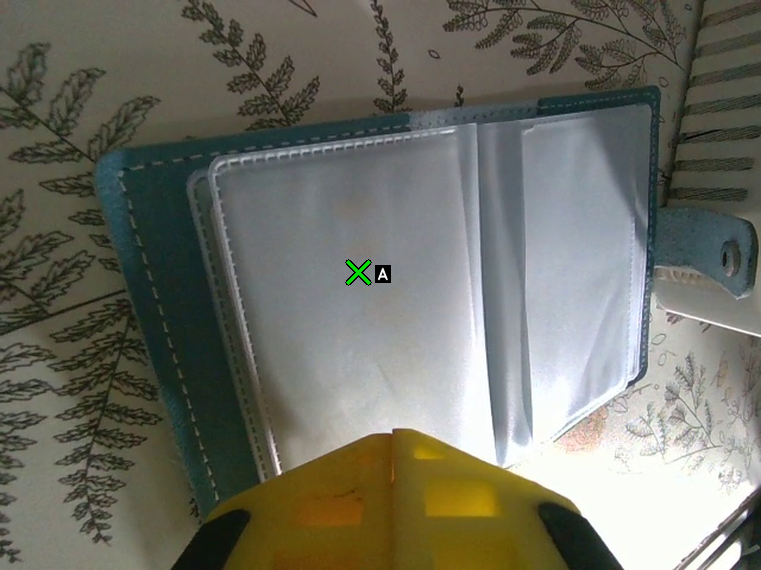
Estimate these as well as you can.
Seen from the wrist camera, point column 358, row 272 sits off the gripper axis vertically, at 35 millimeters up.
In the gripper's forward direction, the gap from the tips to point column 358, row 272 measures 13 millimeters.
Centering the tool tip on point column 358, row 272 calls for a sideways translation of 7 millimeters left.
